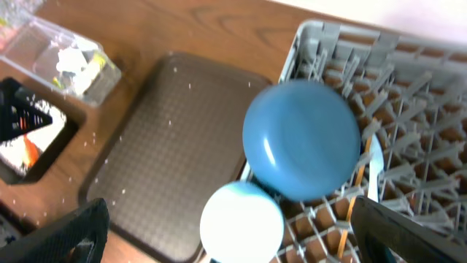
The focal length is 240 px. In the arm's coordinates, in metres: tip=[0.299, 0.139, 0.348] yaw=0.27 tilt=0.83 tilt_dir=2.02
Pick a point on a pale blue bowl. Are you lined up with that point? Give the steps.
Pale blue bowl: at (241, 222)
Going straight down, the gripper lands at: (264, 223)
Error right in the picture ≈ -0.029 m
Error up in the picture ≈ 0.001 m
Picture right, in the arm's axes = (cos(yaw), sin(yaw)) = (cos(0.27), sin(0.27)) = (0.964, 0.267)
Picture up, in the arm's axes = (-sin(yaw), cos(yaw)) = (-0.267, 0.964)
Move = error right × picture right + error up × picture up = -0.029 × (0.964, 0.267) + 0.001 × (-0.267, 0.964) = (-0.028, -0.007) m
New position = tip + move = (0.299, 0.139) + (-0.028, -0.007) = (0.271, 0.132) m
Length of the move = √((-0.028)² + (-0.007)²) = 0.029 m
Lined up (within 0.02 m)? 0.029 ≥ 0.02, so no
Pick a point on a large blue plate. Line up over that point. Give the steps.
Large blue plate: at (300, 139)
Going straight down, the gripper lands at: (264, 223)
Error right in the picture ≈ 0.057 m
Error up in the picture ≈ 0.114 m
Picture right, in the arm's axes = (cos(yaw), sin(yaw)) = (cos(0.27), sin(0.27)) = (0.964, 0.267)
Picture up, in the arm's axes = (-sin(yaw), cos(yaw)) = (-0.267, 0.964)
Move = error right × picture right + error up × picture up = 0.057 × (0.964, 0.267) + 0.114 × (-0.267, 0.964) = (0.025, 0.125) m
New position = tip + move = (0.299, 0.139) + (0.025, 0.125) = (0.324, 0.264) m
Length of the move = √(0.025² + 0.125²) = 0.127 m
Lined up before moving (within 0.02 m)? 0.127 ≥ 0.02, so no
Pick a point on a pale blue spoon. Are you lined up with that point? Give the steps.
Pale blue spoon: at (373, 164)
Going straight down, the gripper lands at: (264, 223)
Error right in the picture ≈ 0.183 m
Error up in the picture ≈ 0.095 m
Picture right, in the arm's axes = (cos(yaw), sin(yaw)) = (cos(0.27), sin(0.27)) = (0.964, 0.267)
Picture up, in the arm's axes = (-sin(yaw), cos(yaw)) = (-0.267, 0.964)
Move = error right × picture right + error up × picture up = 0.183 × (0.964, 0.267) + 0.095 × (-0.267, 0.964) = (0.151, 0.140) m
New position = tip + move = (0.299, 0.139) + (0.151, 0.140) = (0.450, 0.279) m
Length of the move = √(0.151² + 0.140²) = 0.206 m
Lined up (within 0.02 m)? 0.206 ≥ 0.02, so no
